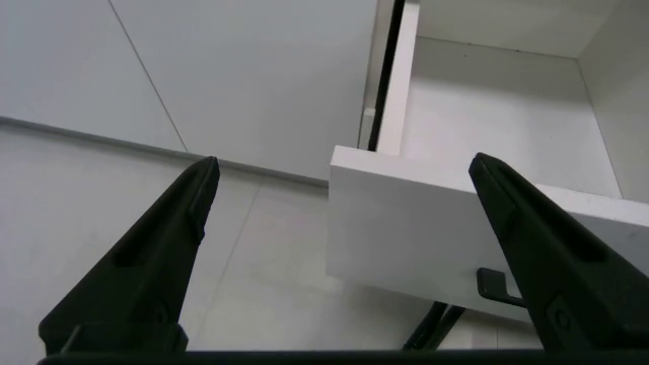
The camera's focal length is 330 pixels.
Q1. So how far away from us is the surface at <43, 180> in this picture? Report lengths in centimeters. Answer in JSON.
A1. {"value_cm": 84.0}

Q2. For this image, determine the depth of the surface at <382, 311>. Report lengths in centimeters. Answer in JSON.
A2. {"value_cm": 67.3}

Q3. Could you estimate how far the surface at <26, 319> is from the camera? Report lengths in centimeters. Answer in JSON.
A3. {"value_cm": 65.6}

